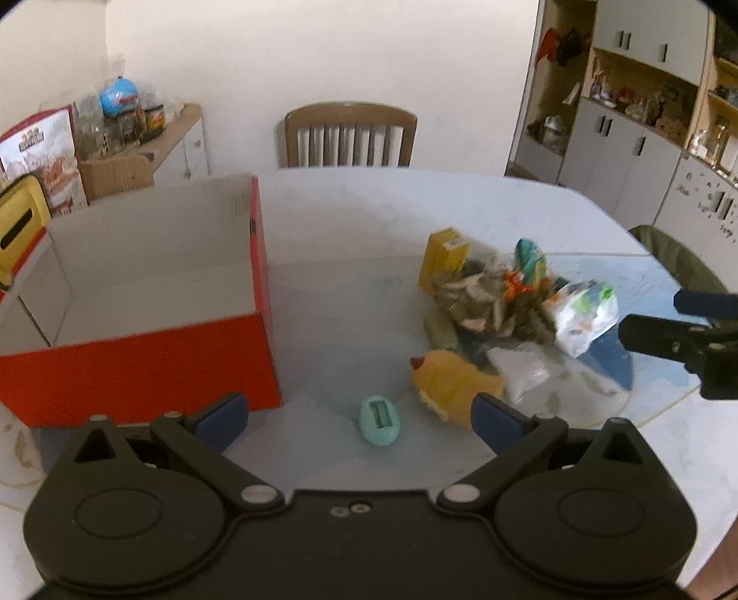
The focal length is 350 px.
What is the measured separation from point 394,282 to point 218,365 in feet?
0.761

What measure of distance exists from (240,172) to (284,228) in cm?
90.9

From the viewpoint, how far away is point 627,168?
1.648 m

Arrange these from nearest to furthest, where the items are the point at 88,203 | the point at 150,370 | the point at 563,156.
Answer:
the point at 150,370 → the point at 88,203 → the point at 563,156

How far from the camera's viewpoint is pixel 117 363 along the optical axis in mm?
179

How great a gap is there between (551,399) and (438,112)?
4.106ft

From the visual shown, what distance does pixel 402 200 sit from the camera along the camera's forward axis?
1.763 ft

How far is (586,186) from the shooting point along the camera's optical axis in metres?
2.073

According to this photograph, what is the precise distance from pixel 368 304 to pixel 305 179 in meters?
0.331

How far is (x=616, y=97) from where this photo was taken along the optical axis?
170.6 centimetres

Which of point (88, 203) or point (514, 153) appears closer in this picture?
point (88, 203)

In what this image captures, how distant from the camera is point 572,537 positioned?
4.2cm

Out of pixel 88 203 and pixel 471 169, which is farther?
pixel 471 169

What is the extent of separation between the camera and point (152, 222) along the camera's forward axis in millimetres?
323

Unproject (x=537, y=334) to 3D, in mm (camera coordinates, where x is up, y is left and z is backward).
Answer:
(-18, -162, -290)

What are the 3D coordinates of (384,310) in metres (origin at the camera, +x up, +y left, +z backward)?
(0.004, -0.023, -0.354)

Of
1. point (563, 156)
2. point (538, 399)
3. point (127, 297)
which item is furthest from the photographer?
point (563, 156)

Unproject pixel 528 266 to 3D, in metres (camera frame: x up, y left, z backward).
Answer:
(0.055, -0.190, -0.359)

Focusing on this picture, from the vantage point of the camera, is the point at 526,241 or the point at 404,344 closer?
the point at 404,344

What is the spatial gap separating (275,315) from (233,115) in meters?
1.046

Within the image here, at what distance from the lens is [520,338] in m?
0.298

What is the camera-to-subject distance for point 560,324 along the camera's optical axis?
12.43 inches

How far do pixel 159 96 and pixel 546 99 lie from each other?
3.055 m
